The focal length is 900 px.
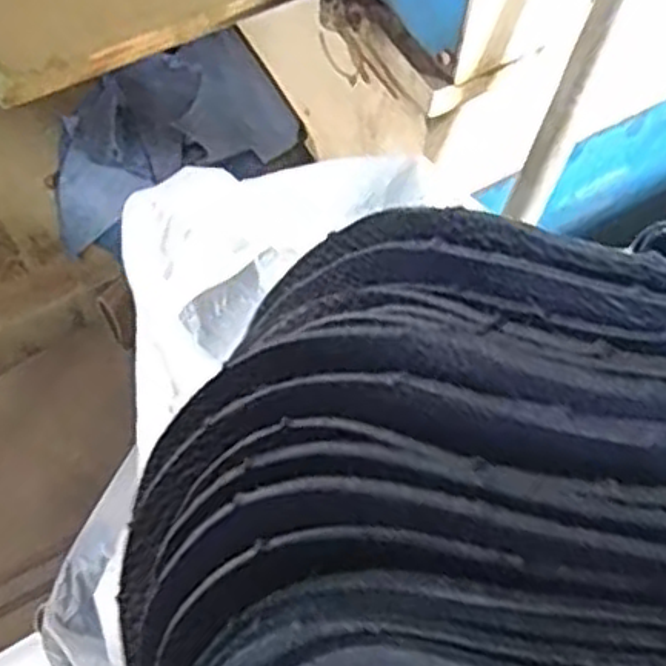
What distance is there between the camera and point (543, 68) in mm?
644

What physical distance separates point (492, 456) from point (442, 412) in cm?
1.5

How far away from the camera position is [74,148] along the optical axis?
2.837 feet

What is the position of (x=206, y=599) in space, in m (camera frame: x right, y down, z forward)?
(-0.031, 0.066, 0.216)

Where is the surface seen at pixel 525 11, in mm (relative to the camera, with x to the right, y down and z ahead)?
(122, -203, 594)

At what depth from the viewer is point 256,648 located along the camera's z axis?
19.4 centimetres

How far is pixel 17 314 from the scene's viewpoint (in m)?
0.795

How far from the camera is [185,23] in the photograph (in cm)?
60.0

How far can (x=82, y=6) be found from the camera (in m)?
0.592

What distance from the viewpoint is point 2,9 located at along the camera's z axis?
1.926 feet

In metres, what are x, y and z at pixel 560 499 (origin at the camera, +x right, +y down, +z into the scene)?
(0.042, 0.031, 0.165)

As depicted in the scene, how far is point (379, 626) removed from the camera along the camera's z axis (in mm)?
180

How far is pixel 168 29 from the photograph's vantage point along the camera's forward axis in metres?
0.595
